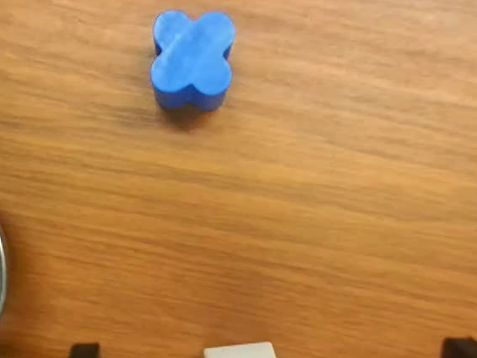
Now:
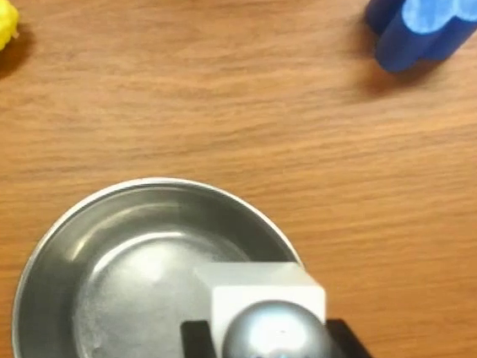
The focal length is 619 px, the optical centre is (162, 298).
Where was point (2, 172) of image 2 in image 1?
out of view
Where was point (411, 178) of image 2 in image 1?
[151, 203]
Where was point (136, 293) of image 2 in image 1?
out of view
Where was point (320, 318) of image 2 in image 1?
moved
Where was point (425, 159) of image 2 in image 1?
[167, 190]
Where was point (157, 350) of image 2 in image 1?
out of view
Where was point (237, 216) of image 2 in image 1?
out of view
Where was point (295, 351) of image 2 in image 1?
moved
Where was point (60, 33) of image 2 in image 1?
out of view
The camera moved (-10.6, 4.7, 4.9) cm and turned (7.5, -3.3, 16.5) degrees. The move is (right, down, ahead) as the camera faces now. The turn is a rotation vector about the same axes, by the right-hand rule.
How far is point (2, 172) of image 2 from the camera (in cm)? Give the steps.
Same point in image 1: out of view, so can't triangulate
Depth by eye ≈ 29.7 cm
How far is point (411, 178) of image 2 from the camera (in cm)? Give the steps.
Same point in image 1: (151, 203)
Lens distortion: small
With the camera's turn undone = (151, 203) rotated by (-7.5, 3.3, -16.5) degrees = (171, 286)
Disparity in x = 171 - 411 = -240 px
Pixels from centre = 171 - 162 = 9 px
Depth = (focal length * move right - pixels from centre * move ahead) / disparity = (619 * (-10.6) - 9 * 4.9) / (-240) = (-6561.4 - 44.1) / (-240) = -6605.5 / (-240) = 27.5 cm
